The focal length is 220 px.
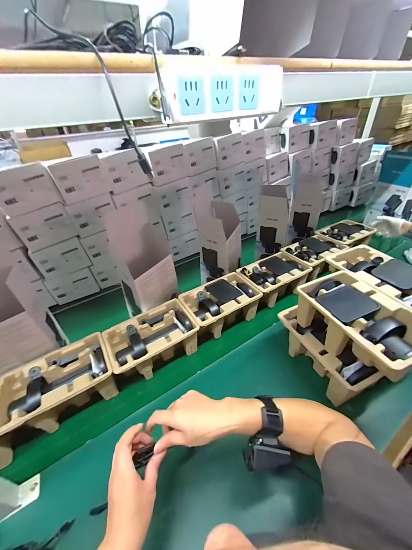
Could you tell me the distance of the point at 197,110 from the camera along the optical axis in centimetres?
26.2

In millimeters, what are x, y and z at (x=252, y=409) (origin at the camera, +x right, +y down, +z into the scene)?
(73, 212, 349)

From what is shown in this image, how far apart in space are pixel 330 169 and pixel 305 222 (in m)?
0.58

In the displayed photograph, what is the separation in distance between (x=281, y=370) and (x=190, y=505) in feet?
1.09

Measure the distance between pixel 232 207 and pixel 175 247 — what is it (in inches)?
12.80

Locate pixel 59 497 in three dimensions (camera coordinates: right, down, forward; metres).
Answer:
(-0.270, 0.410, 0.408)

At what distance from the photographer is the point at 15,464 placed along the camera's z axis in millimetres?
462

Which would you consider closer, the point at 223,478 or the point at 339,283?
the point at 223,478

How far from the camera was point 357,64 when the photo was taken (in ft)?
1.23

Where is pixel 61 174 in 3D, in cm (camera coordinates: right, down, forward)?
(-41.9, -29.2, 64.4)

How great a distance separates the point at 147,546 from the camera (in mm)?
379

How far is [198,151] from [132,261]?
52.5 centimetres

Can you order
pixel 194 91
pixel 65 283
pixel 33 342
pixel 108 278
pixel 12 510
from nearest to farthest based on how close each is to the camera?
pixel 194 91, pixel 12 510, pixel 33 342, pixel 65 283, pixel 108 278

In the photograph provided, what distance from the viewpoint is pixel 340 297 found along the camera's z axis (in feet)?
1.58

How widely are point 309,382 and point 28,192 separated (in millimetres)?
918

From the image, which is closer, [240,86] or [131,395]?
[240,86]

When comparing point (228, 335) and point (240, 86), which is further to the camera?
point (228, 335)

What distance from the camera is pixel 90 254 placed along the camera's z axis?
80.9 centimetres

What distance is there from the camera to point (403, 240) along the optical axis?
3.495 feet

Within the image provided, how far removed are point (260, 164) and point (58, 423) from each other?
4.017 ft

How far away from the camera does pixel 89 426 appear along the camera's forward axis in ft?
1.74

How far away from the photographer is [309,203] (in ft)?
3.14

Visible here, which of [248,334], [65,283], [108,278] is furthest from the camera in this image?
[108,278]
